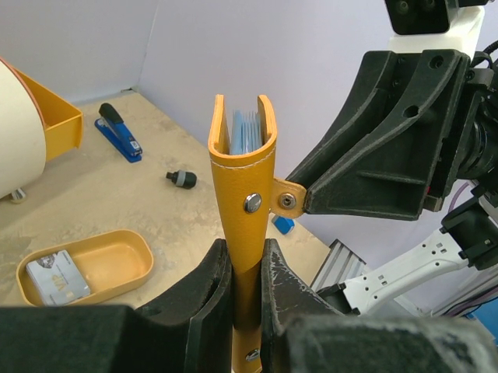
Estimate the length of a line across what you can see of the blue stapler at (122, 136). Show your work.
Actual size ~ 14.6 cm
Edges: (99, 111), (141, 157)
Size in the image = sqrt((141 - 99)**2 + (157 - 111)**2) = 62 px
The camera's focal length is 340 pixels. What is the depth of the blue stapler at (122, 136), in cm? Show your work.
Depth = focal length * actual size / size in the image = 340 * 14.6 / 62 = 80.1 cm
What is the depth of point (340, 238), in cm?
88.5
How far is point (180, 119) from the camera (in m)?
0.968
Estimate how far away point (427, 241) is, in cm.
53.6
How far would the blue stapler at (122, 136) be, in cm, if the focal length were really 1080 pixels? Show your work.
Depth = focal length * actual size / size in the image = 1080 * 14.6 / 62 = 254.3 cm
